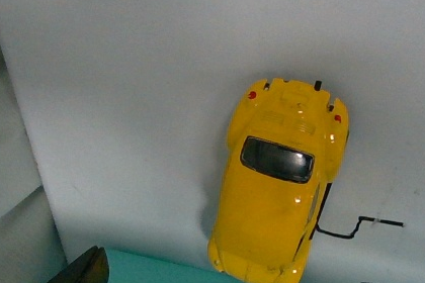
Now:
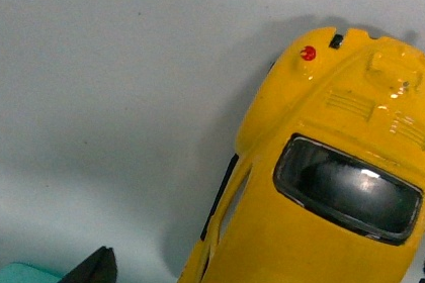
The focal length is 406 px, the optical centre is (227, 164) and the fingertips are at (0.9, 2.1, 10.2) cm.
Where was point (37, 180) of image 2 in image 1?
[117, 189]
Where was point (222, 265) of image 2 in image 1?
[224, 211]
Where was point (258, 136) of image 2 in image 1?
[233, 140]
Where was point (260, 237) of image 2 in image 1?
[237, 190]
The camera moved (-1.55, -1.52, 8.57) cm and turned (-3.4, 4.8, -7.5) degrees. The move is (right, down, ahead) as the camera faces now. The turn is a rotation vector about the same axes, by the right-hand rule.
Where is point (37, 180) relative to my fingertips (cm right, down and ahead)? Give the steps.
Match in image 1: (117, 189)
Lens distortion: small
With the camera's turn undone = (117, 189) rotated by (3.4, -4.8, 7.5) degrees = (79, 148)
Disparity in x = 79 - 37 = 42 px
Pixels from centre = 79 - 227 = -148 px
Depth = (focal length · move right - pixels from centre · move ahead) / disparity = (406 · (-1.55) - (-148) · 8.57) / 42 = (-629.3 - (-1268.36)) / 42 = 639.06 / 42 = 15.2 cm
Right of the camera = (x - centre x) · depth / focal length = (37 - 227) · 15.2 / 406 = -7.1 cm
Down from the camera = (y - centre y) · depth / focal length = (180 - 164) · 15.2 / 406 = 0.6 cm
Offset = (right, down, depth) - fingertips = (-7.1, 0.6, 15.2) - (0.9, 2.1, 10.2) = (-8.0, -1.5, 5.0) cm
Between the fingers? no
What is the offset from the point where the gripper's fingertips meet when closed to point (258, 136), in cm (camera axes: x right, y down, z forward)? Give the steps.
Match in image 1: (233, 140)
Lens distortion: small
With the camera's turn undone = (233, 140) rotated by (3.4, -4.8, 7.5) degrees = (204, 114)
Disparity in x = 204 - 258 = -54 px
Pixels from centre = 204 - 227 = -23 px
Depth = (focal length · move right - pixels from centre · move ahead) / disparity = (406 · (-1.55) - (-23) · 8.57) / (-54) = (-629.3 - (-197.11)) / (-54) = -432.19 / (-54) = 8.0 cm
Right of the camera = (x - centre x) · depth / focal length = (258 - 227) · 8.0 / 406 = 0.6 cm
Down from the camera = (y - centre y) · depth / focal length = (136 - 164) · 8.0 / 406 = -0.6 cm
Offset = (right, down, depth) - fingertips = (0.6, -0.6, 8.0) - (0.9, 2.1, 10.2) = (-0.3, -2.7, -2.2) cm
Between the fingers? no
